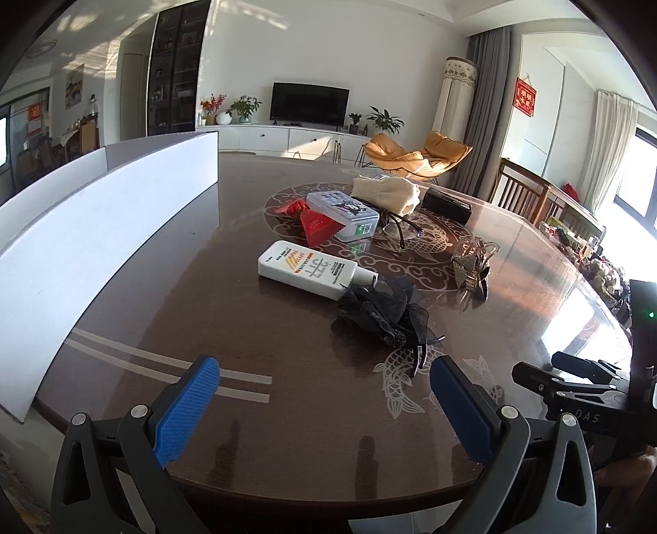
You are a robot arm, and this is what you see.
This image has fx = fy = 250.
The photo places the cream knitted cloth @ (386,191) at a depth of 366 mm.
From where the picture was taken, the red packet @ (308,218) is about 289 mm away.
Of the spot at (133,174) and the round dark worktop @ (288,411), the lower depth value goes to the round dark worktop @ (288,411).
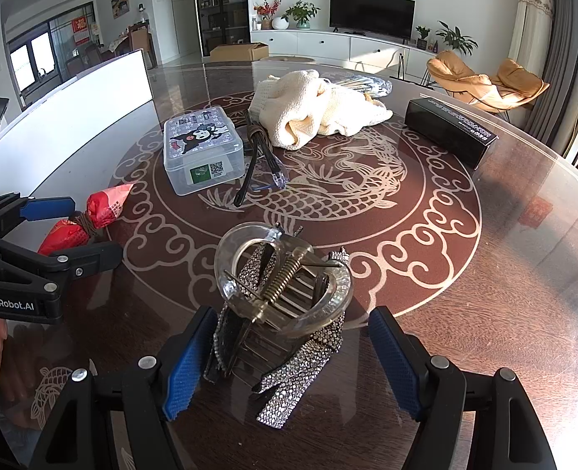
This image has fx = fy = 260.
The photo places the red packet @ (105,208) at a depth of 159 mm.
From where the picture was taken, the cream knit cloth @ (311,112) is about 182 mm away.
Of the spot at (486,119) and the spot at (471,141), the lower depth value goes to the spot at (471,141).
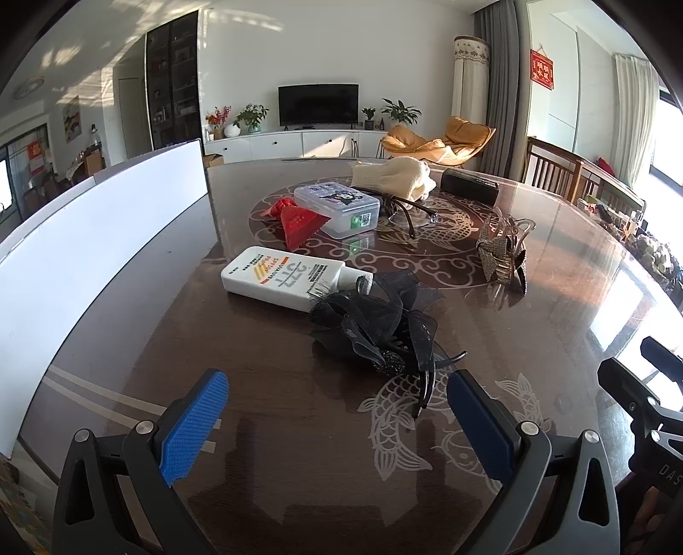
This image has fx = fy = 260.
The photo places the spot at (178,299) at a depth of 195 mm.
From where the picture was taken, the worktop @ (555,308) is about 188 mm away.
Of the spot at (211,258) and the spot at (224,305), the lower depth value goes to the spot at (224,305).
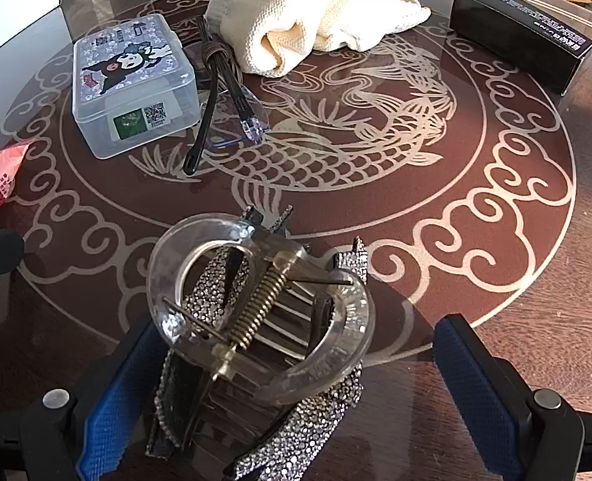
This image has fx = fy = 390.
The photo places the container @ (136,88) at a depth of 156 mm.
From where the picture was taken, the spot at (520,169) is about 171 mm away.
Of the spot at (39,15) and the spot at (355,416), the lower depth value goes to the spot at (355,416).
